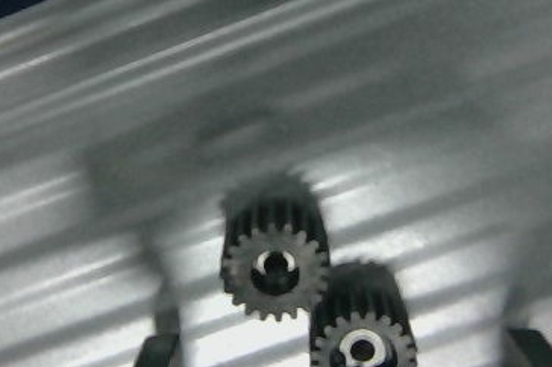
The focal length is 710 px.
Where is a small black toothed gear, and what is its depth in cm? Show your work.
Location: (361, 335)
Edge pixels: (310, 337), (410, 328)
Size in pixels = √((410 - 310)² + (337 - 328)²) = 100 px
True size ≈ 2.0 cm
Distance from the camera = focal length · true size / size in pixels = 710 · 2.0 / 100 = 14.2 cm
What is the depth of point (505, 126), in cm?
14.1
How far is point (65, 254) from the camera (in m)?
0.147
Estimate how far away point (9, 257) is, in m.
0.148
